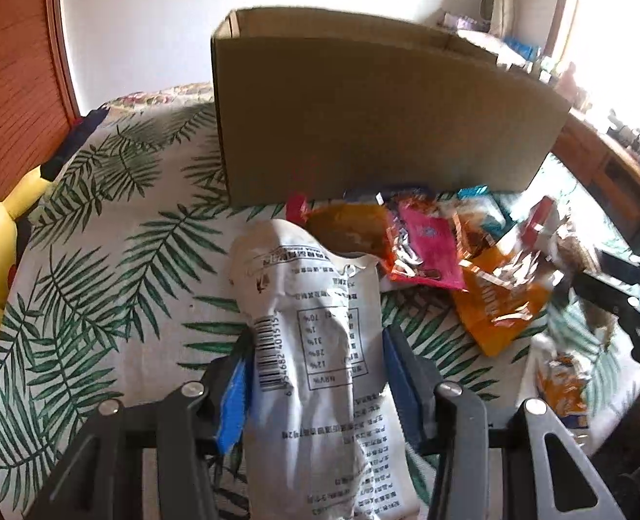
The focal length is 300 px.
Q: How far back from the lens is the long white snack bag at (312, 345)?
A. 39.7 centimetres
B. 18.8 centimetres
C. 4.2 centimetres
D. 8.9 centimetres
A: D
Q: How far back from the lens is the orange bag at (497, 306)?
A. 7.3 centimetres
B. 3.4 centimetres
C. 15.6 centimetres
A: C
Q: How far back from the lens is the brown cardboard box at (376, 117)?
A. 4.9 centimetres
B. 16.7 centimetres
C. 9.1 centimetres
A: B
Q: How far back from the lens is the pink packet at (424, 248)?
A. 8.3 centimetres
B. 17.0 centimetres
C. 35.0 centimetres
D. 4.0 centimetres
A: B
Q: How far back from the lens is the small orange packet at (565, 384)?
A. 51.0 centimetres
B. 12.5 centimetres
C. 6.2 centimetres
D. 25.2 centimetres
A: B
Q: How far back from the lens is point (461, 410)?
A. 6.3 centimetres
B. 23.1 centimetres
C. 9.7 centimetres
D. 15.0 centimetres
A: A
